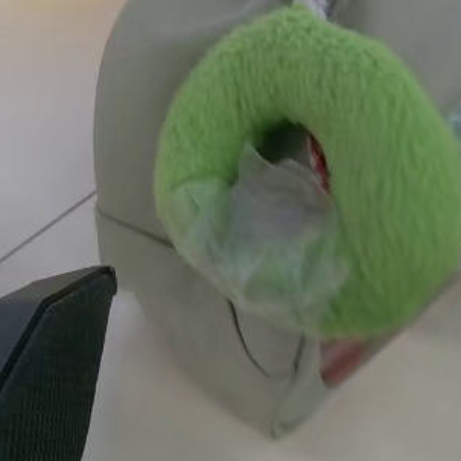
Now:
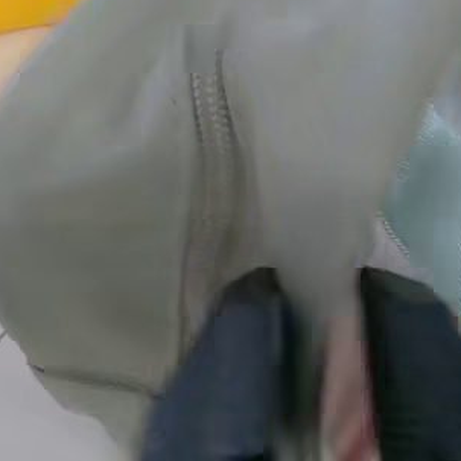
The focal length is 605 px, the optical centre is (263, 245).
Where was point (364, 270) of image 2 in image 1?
on the gripper
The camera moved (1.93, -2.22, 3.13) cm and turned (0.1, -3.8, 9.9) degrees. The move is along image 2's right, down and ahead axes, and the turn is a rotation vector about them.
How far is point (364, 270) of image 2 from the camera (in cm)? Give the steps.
Same point in image 1: it moves with the camera, so can't triangulate
Estimated depth ~ 9.0 cm
